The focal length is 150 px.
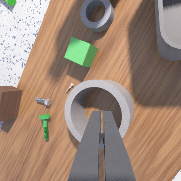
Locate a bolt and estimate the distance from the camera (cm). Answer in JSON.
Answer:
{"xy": [70, 87], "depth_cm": 26.8}

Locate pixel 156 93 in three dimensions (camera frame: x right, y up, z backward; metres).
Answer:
(0.098, -0.004, -0.215)

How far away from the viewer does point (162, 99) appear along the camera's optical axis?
0.212 metres

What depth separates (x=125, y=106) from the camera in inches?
7.36

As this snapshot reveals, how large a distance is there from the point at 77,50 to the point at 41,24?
0.383 ft

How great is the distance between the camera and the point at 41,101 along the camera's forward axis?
0.288 metres

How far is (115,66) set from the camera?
0.237 m

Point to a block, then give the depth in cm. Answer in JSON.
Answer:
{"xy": [3, 103], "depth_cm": 28.6}

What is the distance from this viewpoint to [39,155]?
0.312 meters

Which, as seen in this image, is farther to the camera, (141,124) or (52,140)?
(52,140)

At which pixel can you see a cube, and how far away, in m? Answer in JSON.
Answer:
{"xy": [80, 52], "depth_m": 0.222}

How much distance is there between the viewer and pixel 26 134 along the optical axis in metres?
0.322

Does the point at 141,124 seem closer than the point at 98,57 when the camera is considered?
Yes

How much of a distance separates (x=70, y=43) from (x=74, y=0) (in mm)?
88

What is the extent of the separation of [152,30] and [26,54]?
0.787 feet

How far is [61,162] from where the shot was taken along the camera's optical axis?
0.292 m

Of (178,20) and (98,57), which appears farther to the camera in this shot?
(98,57)

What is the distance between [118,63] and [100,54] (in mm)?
35

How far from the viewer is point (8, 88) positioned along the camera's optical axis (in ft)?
0.991

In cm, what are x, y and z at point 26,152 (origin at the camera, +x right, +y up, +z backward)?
(-13.5, -13.2, -32.6)
